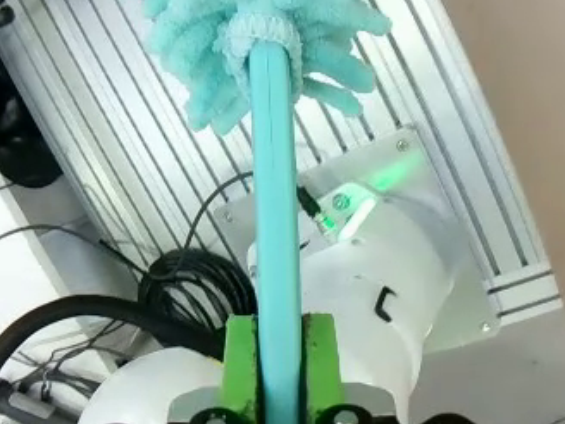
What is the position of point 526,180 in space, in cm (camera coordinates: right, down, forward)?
(17.1, -2.0, 41.4)

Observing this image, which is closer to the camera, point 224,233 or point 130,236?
point 224,233

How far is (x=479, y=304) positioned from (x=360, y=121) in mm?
223

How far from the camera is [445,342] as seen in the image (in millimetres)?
641

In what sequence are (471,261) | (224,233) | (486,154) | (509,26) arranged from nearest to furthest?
(509,26) < (486,154) < (471,261) < (224,233)

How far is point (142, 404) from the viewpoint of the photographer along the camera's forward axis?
11.74 inches

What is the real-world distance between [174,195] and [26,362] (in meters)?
0.31

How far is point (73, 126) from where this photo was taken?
699mm

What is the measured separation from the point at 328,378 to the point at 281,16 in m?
0.08

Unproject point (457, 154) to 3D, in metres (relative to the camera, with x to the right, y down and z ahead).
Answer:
(0.164, -0.052, 0.564)

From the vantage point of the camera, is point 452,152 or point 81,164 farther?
point 81,164

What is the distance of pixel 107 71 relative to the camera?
651mm

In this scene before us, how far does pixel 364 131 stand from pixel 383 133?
0.061ft

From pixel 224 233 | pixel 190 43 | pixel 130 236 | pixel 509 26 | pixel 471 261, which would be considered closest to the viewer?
pixel 190 43

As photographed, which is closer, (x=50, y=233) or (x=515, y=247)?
(x=515, y=247)

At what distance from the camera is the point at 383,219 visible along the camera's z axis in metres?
0.56

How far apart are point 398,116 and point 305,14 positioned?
0.44 meters

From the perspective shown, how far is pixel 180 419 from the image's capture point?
111 millimetres

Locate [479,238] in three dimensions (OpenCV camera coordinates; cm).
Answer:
(19.3, 2.8, 58.8)

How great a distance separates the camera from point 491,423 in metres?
1.59

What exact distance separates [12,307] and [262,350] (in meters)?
0.68

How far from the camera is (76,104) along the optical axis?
2.244ft

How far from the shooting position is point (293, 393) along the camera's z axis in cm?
13.1
